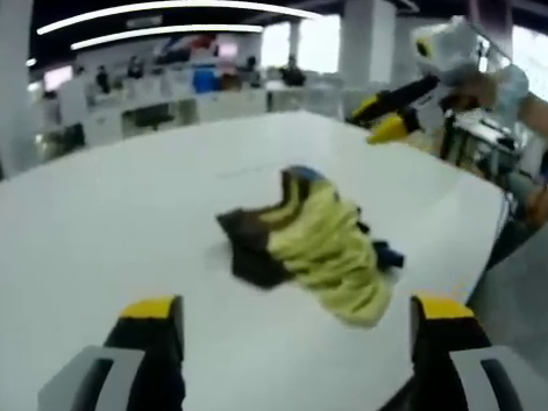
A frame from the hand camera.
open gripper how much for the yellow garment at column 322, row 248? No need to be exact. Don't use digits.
four inches
